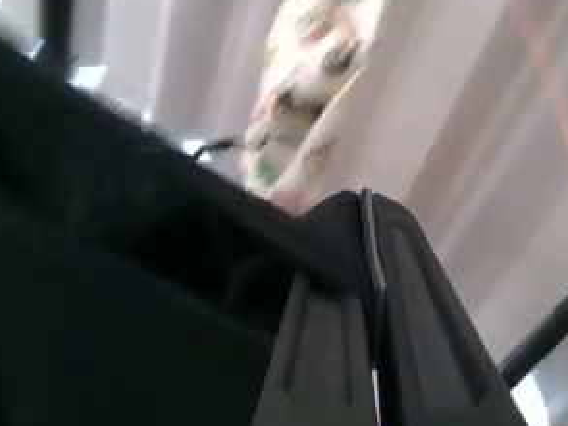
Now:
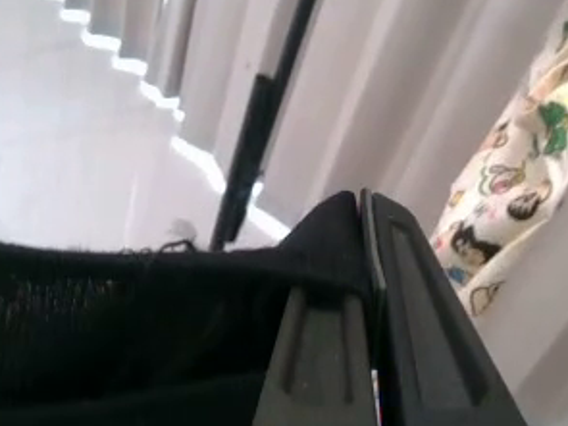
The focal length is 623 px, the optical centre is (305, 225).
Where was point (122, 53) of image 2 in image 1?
out of view
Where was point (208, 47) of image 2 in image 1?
out of view
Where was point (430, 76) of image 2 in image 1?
out of view
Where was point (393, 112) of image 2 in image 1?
out of view
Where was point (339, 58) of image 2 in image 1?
out of view
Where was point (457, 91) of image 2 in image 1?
out of view
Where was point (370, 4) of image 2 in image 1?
out of view
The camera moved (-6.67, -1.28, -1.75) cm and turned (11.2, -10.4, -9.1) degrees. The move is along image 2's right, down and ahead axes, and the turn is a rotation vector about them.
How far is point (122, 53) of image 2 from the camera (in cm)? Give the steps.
Match in image 1: out of view, so can't triangulate
Estimated depth ≈ 207.9 cm
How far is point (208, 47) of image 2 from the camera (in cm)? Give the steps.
Match in image 1: out of view, so can't triangulate
Estimated depth ≈ 169.8 cm
